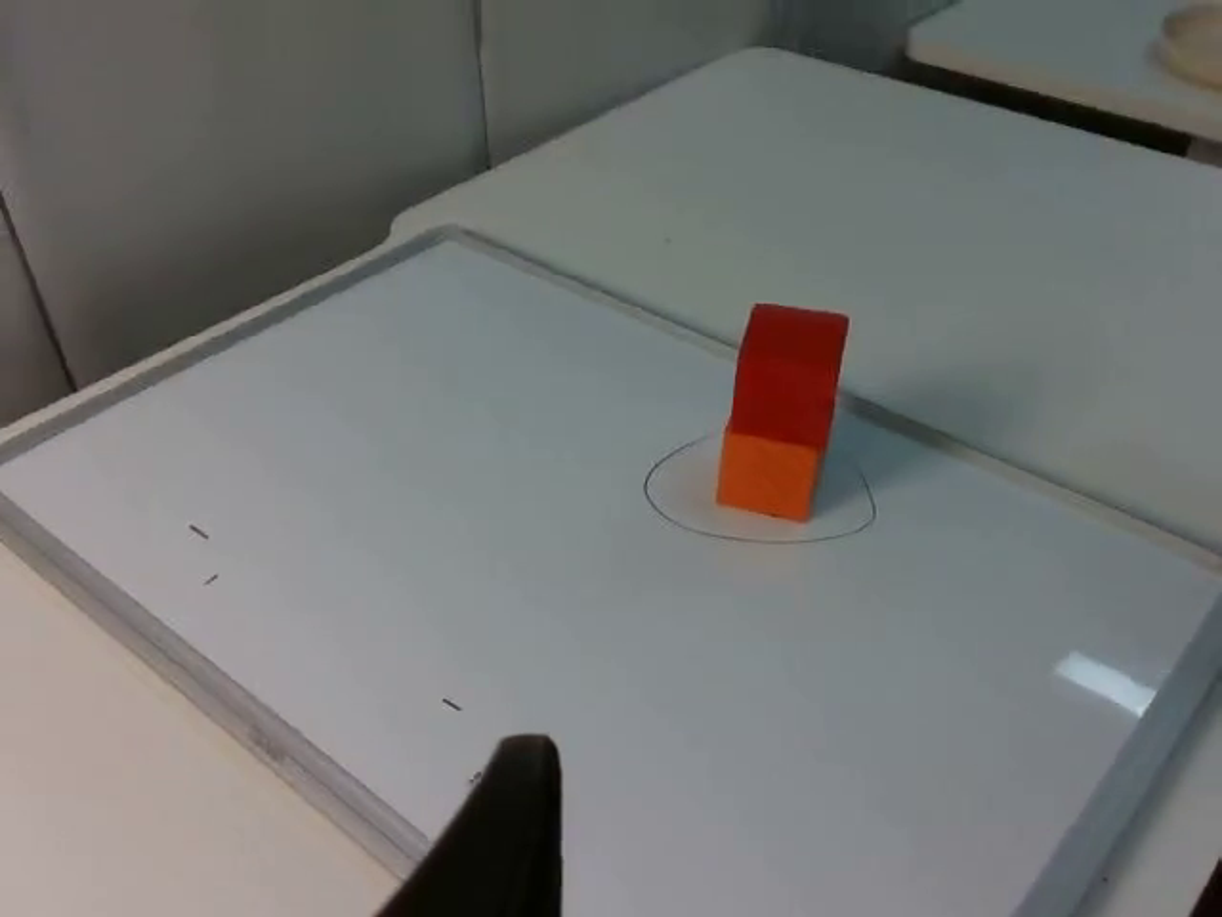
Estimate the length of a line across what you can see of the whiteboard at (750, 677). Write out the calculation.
Real size ≈ 57.9 cm
Opposite edges: (121, 401), (1114, 837)
Size in pixels = √((1114 − 121)² + (837 − 401)²) = 1085 px
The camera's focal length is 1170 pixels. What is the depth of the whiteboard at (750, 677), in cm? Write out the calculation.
Distance from the camera = focal length × real size ÷ size in pixels = 1170 × 57.9 ÷ 1085 = 62.4 cm
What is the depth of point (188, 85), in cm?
76.7
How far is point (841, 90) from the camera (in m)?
1.082
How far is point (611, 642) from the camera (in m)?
0.551
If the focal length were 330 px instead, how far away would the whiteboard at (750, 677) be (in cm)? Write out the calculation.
Distance from the camera = focal length × real size ÷ size in pixels = 330 × 57.9 ÷ 1085 = 17.6 cm
